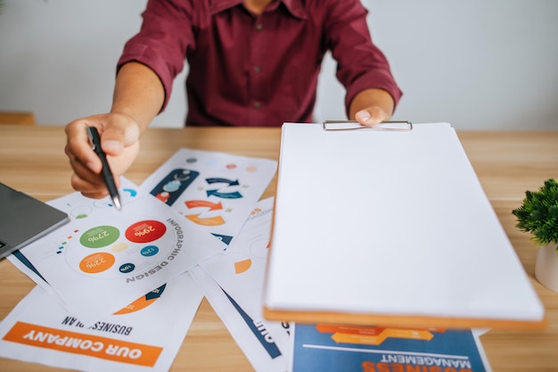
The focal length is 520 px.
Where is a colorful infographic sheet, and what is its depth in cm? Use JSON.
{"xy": [115, 252], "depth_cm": 63.4}
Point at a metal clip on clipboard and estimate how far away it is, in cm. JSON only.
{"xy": [359, 127], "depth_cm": 65.2}
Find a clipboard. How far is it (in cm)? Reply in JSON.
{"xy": [389, 235], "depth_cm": 46.7}
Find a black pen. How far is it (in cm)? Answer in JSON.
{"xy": [105, 166], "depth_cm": 55.5}
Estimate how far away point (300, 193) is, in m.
0.514
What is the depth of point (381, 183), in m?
0.534
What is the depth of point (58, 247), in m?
0.642
